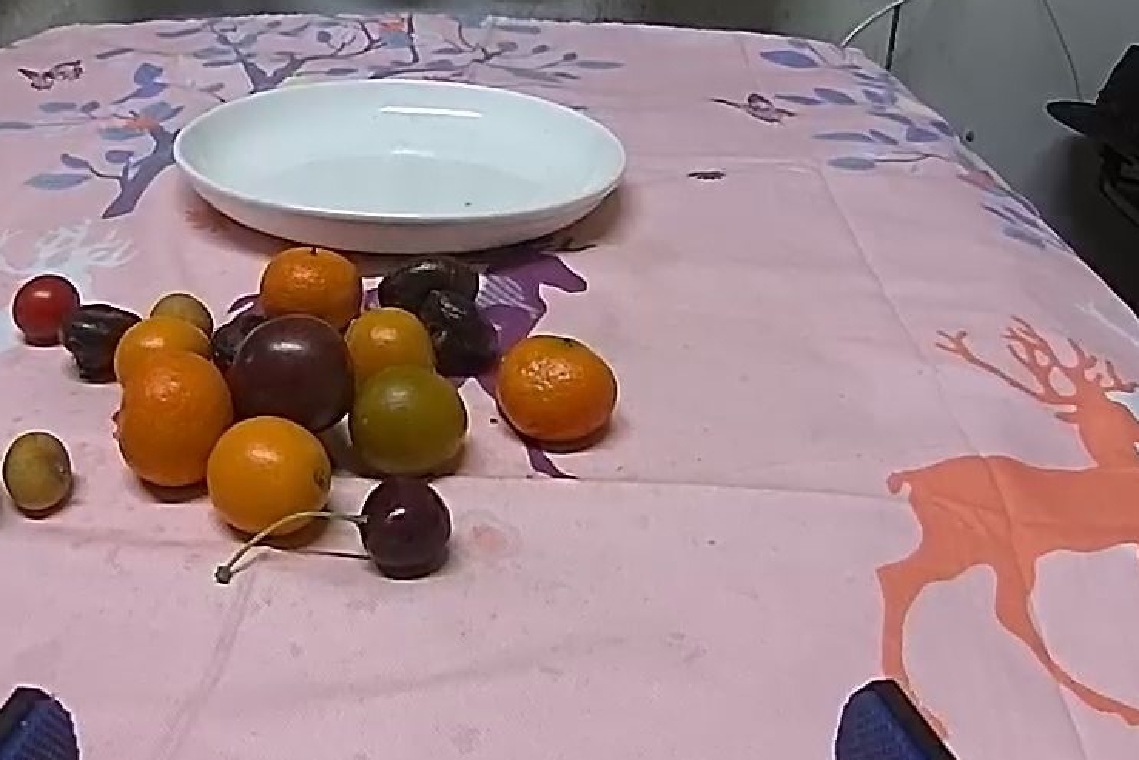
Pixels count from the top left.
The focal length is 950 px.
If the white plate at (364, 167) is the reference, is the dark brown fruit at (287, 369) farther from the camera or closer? closer
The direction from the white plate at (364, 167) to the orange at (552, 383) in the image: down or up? down
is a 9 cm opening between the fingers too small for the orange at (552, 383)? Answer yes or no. no
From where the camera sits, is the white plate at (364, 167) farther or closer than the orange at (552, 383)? farther
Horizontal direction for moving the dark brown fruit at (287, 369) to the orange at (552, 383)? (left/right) right
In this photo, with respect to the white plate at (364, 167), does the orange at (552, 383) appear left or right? right
